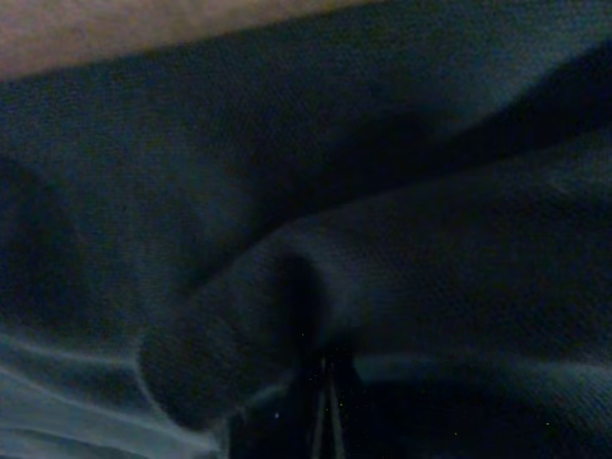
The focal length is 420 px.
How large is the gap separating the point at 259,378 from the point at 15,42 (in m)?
0.10

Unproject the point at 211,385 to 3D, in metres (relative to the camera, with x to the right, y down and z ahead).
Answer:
(-0.024, 0.040, 0.108)

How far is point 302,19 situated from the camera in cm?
7.7

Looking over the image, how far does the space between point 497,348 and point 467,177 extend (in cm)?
3.5

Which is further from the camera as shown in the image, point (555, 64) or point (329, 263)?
point (329, 263)

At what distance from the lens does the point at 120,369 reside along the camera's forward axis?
0.12m

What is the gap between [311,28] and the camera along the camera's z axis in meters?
0.08

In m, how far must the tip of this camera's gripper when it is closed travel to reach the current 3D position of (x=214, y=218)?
0.05

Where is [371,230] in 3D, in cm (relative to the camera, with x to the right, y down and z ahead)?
(1.3, 0.0, 8.4)

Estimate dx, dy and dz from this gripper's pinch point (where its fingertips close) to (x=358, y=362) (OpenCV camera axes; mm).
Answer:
(8, -4, 1)

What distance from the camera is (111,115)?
0.10 metres

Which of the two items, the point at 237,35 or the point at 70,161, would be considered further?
the point at 70,161

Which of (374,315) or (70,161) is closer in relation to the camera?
(374,315)

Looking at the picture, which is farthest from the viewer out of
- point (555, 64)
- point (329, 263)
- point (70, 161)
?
point (70, 161)

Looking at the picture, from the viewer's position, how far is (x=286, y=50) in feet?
0.26

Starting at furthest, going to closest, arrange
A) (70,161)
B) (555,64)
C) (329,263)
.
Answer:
(70,161) → (329,263) → (555,64)

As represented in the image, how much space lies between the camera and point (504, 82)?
0.07 m

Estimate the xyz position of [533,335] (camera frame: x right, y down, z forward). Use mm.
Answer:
(44, 20, 77)

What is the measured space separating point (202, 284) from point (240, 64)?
2.15 inches

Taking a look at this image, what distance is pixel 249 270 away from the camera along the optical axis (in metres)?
0.10

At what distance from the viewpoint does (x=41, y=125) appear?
111 mm

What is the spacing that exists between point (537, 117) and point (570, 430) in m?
0.06

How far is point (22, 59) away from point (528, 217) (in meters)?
0.12

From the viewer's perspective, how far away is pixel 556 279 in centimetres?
7.3

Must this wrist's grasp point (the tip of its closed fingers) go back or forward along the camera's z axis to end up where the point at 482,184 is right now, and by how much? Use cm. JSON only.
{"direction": "back", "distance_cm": 2.0}

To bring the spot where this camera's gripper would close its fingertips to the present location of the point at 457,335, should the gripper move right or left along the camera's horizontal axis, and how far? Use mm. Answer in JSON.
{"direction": "right", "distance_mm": 26}

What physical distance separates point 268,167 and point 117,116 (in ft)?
0.13
